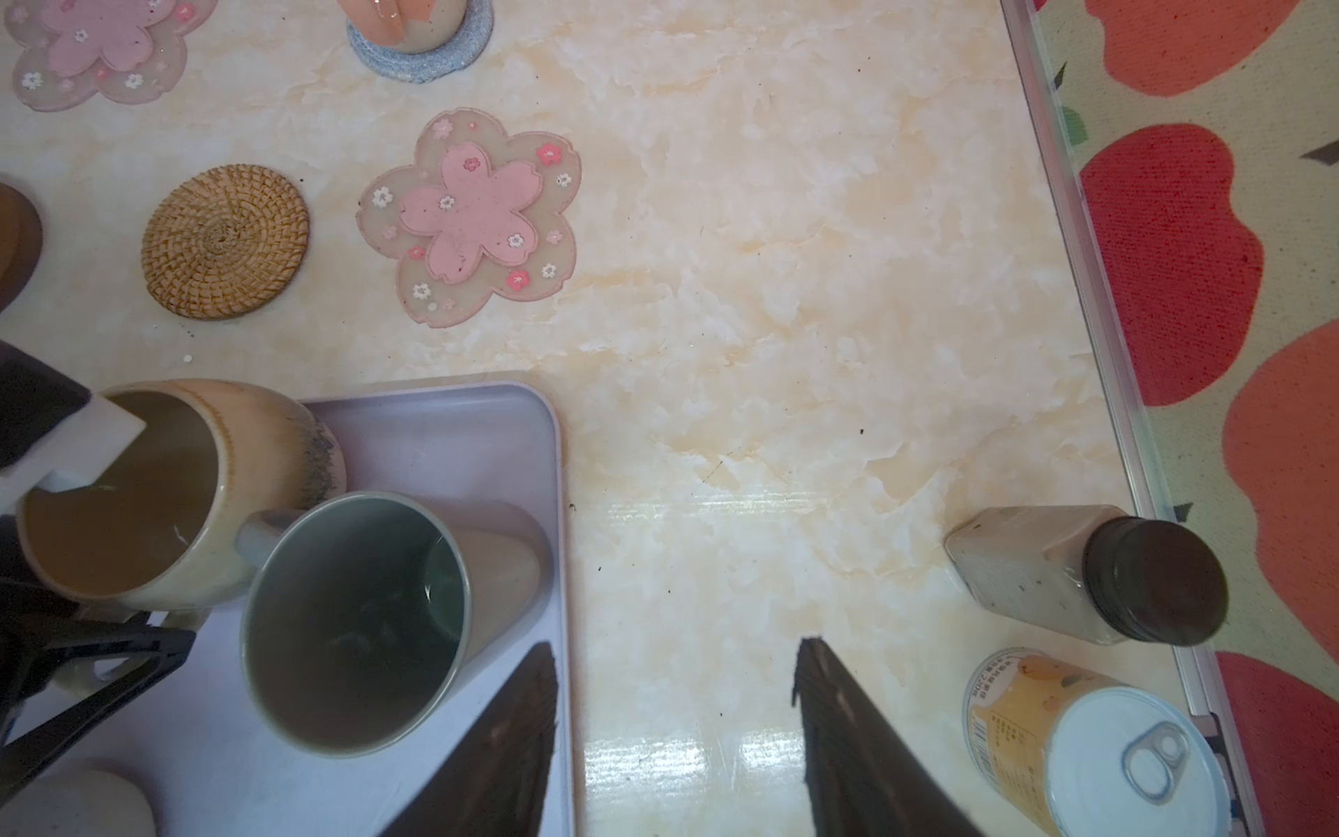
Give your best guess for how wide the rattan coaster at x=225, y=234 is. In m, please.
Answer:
Approx. 0.110 m
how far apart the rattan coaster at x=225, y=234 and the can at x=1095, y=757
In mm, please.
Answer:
Approx. 555 mm
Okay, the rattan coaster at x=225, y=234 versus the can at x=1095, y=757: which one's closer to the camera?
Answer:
The can
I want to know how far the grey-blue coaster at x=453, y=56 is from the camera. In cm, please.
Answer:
Approx. 34.7 cm
